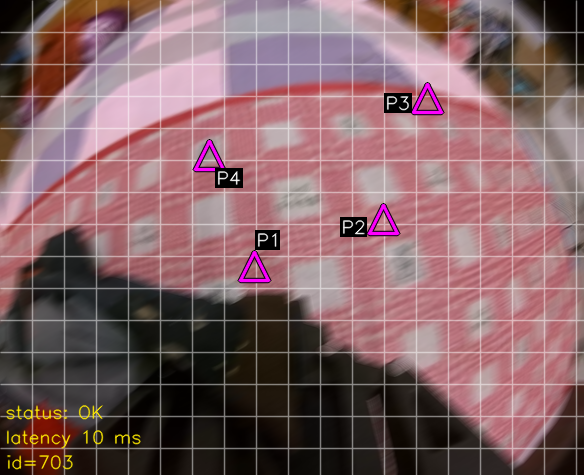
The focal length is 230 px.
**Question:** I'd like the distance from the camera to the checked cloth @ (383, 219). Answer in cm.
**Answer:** 19.6 centimeters.

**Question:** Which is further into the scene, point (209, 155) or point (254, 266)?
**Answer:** Point (209, 155).

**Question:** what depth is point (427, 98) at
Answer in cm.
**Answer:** 25.1 centimeters.

